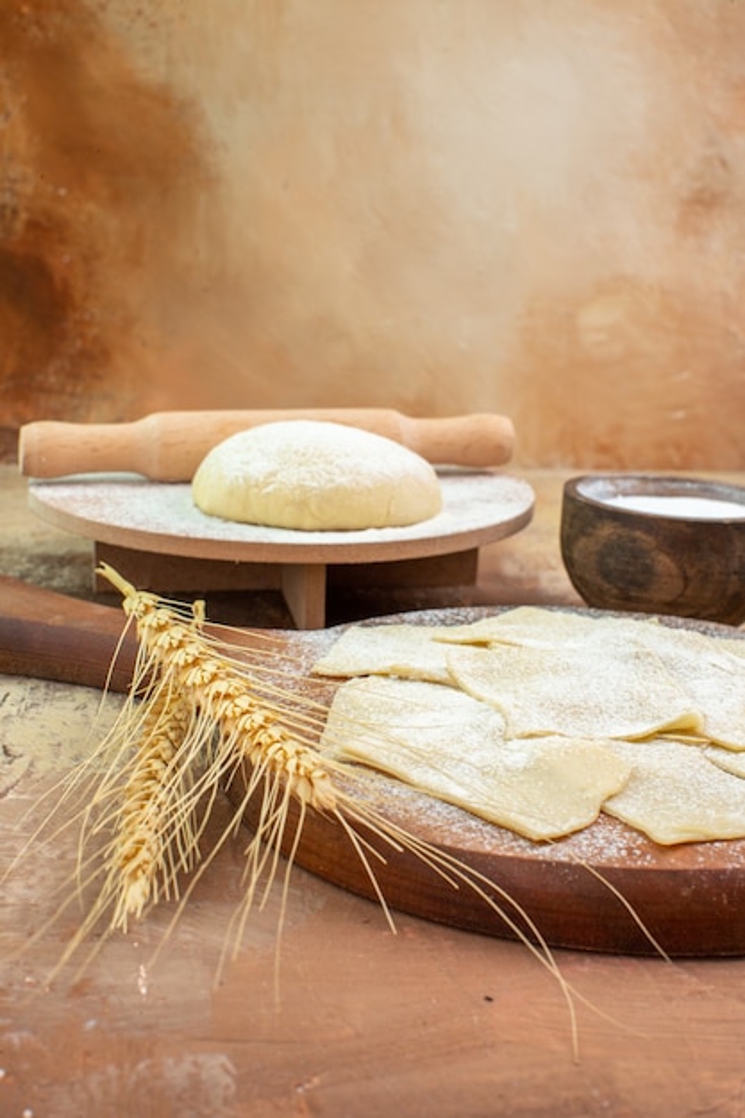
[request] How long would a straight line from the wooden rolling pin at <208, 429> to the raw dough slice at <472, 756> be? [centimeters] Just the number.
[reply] 42.7
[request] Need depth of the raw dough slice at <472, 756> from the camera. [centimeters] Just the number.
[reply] 64.7
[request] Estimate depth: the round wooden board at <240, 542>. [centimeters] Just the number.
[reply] 86.5
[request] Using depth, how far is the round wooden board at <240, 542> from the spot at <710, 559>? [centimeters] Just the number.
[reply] 24.0
